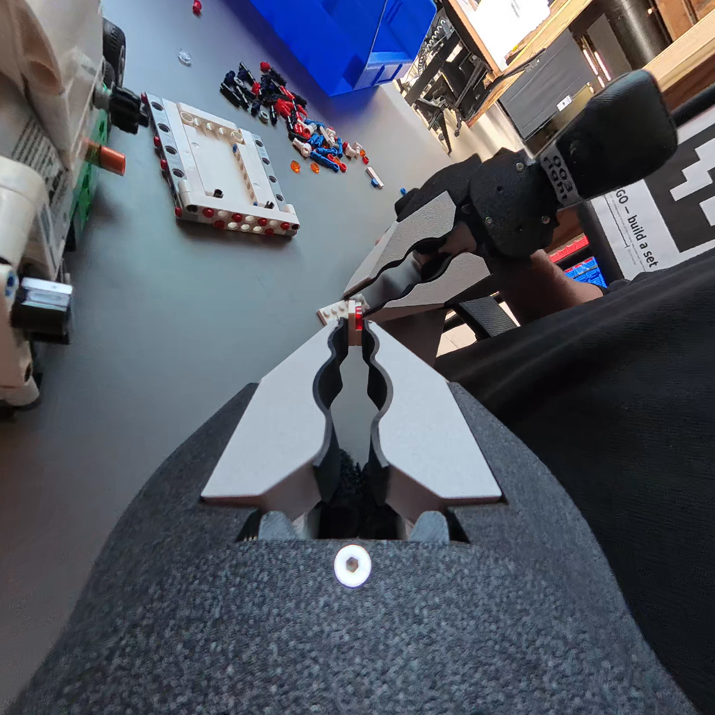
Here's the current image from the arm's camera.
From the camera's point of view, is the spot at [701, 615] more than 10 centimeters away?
Yep.
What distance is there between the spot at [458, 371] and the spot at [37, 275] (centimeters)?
Roughly 29.3 centimeters in a straight line.
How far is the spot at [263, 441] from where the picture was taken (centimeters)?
Estimated at 7.7 centimeters.
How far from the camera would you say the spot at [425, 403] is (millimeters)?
Depth: 89 millimeters.
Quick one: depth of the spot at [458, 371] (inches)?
Maybe 11.9 inches.
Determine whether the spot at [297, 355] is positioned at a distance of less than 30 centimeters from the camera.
Yep.
